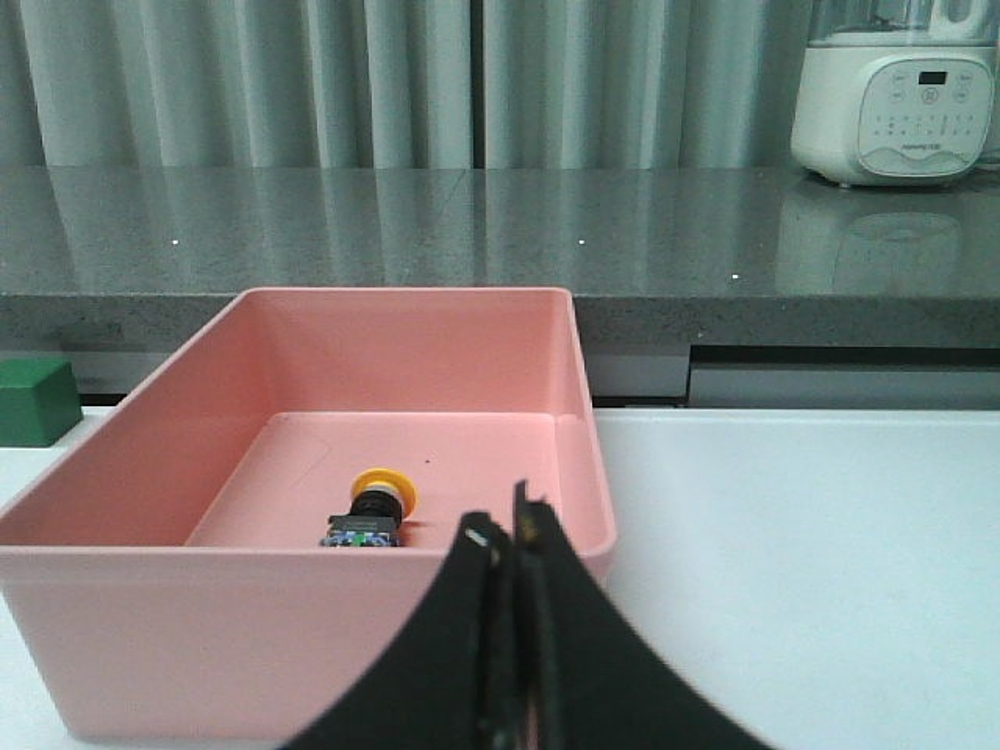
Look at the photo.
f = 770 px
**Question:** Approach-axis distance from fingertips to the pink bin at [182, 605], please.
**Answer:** 14.0 cm

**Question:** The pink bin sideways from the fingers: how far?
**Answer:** left by 12.1 cm

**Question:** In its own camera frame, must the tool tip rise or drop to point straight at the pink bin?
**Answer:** down

